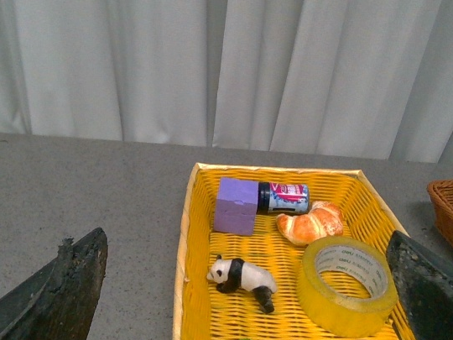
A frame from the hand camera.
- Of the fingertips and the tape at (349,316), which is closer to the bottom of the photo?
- The tape at (349,316)
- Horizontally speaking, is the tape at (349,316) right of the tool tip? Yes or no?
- Yes
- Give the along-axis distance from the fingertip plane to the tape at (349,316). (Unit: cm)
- 15.2 centimeters
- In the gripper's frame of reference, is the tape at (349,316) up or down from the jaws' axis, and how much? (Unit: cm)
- Down by 23.3 centimeters
